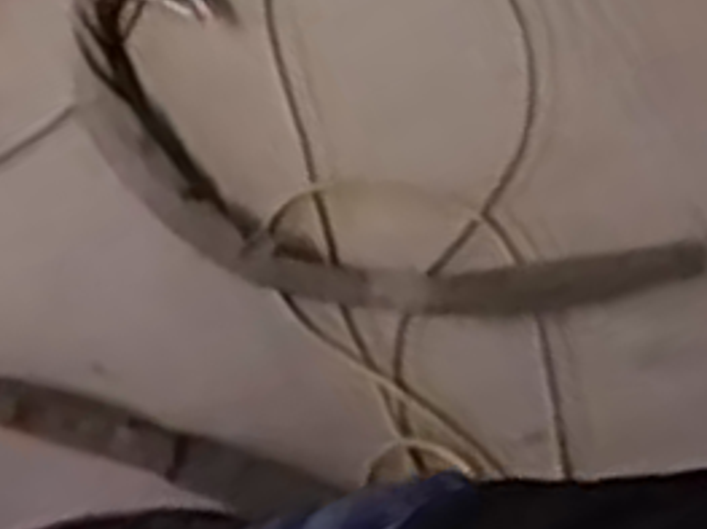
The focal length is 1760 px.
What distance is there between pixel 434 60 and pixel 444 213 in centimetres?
20.3

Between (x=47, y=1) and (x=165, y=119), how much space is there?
0.184 m

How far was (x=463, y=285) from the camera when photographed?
1864 millimetres

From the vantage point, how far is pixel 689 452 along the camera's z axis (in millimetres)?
1898

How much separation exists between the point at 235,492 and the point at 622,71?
71.8cm

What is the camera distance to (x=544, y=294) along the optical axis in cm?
188.7

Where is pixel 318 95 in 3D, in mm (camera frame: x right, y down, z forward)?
(-39, -188, 1949)

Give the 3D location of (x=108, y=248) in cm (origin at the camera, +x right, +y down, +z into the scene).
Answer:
(-25.0, -1.6, 178.8)

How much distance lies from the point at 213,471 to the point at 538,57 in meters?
0.642

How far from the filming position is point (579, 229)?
1953 millimetres

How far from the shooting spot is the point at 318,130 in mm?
1934

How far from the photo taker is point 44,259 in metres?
1.782

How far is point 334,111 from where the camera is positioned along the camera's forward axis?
1947 millimetres

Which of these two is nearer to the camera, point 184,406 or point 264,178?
point 184,406

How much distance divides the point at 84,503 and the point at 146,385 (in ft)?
0.458

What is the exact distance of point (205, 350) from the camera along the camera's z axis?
5.743ft

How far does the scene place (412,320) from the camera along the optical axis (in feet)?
6.029

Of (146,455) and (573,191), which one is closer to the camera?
(146,455)

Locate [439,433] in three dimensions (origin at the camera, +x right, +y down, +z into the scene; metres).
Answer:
(0.085, 0.170, 1.781)

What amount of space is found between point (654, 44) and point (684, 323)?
38.3 cm
